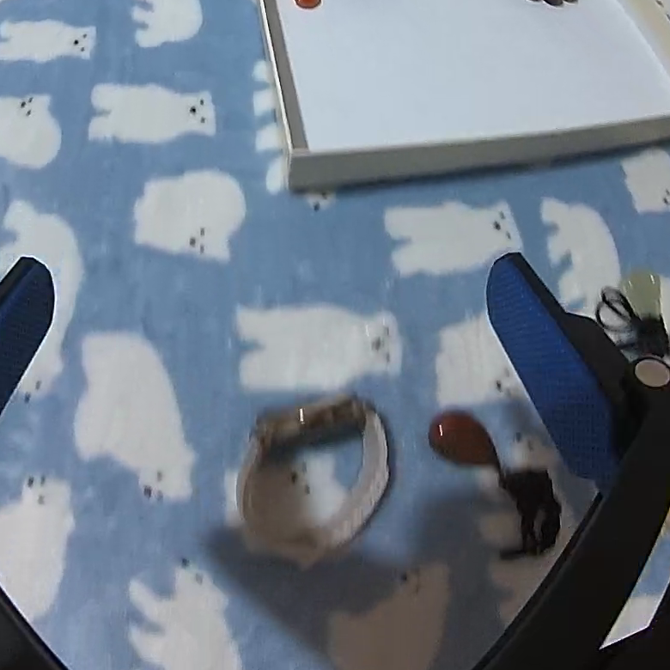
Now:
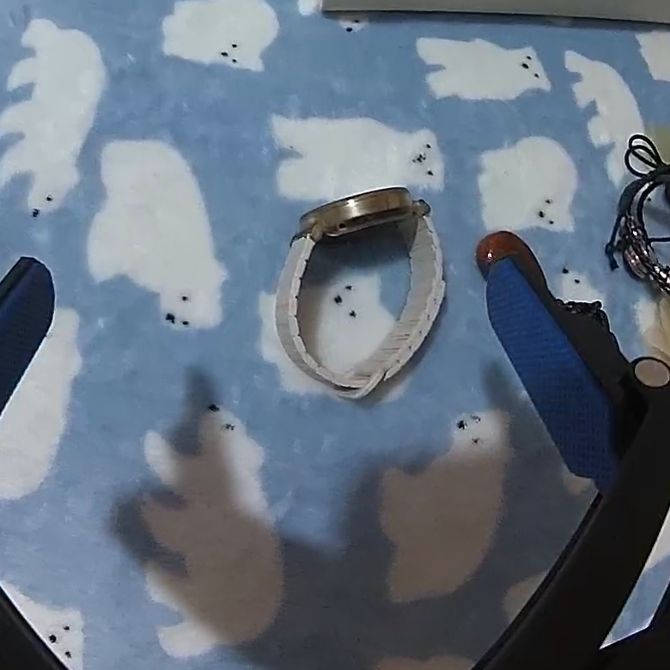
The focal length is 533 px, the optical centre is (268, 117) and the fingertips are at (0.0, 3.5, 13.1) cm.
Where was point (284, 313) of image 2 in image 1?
[241, 499]
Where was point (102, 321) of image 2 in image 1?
[90, 492]
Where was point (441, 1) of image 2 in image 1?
[412, 169]
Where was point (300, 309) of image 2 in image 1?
[260, 485]
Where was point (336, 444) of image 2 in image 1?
[290, 593]
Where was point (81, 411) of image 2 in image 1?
[75, 559]
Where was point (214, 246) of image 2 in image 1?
[183, 431]
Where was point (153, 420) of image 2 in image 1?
[134, 570]
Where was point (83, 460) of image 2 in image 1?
[79, 597]
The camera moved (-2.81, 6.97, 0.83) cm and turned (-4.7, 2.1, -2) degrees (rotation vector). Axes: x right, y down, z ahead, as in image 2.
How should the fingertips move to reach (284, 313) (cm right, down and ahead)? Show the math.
Same point in image 1: (241, 499)
Lens distortion: too large to triangulate
Depth ≈ 17.5 cm
Right of the camera ≈ 0.6 cm
Down from the camera ≈ 6.8 cm
Offset = (right, down, depth) - fingertips = (0.6, 6.8, 17.5) - (0.0, 3.5, 13.1) = (0.6, 3.3, 4.4) cm
Would closing now pinch that exact spot? no
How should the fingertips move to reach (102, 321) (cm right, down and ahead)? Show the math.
Same point in image 1: (90, 492)
Lens distortion: too large to triangulate
Depth ≈ 18.2 cm
Right of the camera ≈ -6.2 cm
Down from the camera ≈ 7.6 cm
Offset = (right, down, depth) - fingertips = (-6.2, 7.6, 18.2) - (0.0, 3.5, 13.1) = (-6.2, 4.1, 5.1) cm
Would closing now pinch that exact spot? no
